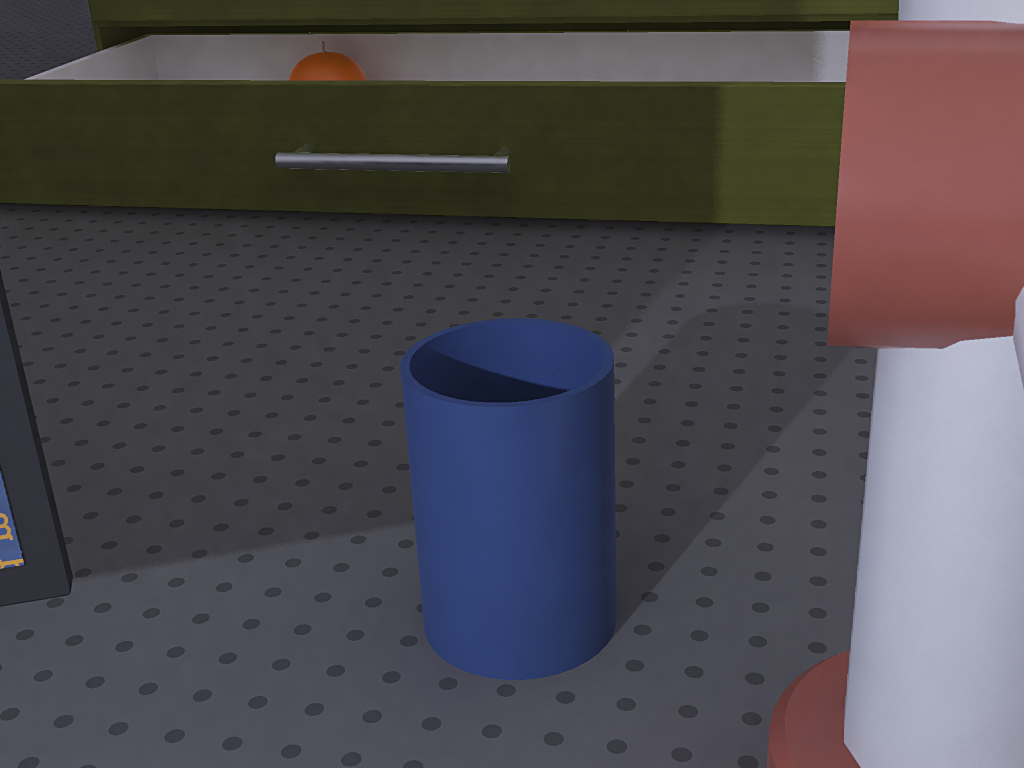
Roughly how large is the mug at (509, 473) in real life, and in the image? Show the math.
Real size: about 12.4 cm
Edge pixels: (506, 318), (513, 679)
Size in pixels = sqrt((513 - 506)^2 + (679 - 318)^2) = 361 px
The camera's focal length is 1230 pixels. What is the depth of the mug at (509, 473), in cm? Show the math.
Distance = focal length * real size / size in pixels = 1230 * 12.4 / 361 = 42.2 cm
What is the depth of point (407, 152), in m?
0.850
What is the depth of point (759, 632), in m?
0.435
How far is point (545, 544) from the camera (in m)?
0.395
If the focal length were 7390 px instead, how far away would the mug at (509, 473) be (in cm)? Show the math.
Distance = focal length * real size / size in pixels = 7390 * 12.4 / 361 = 253.8 cm
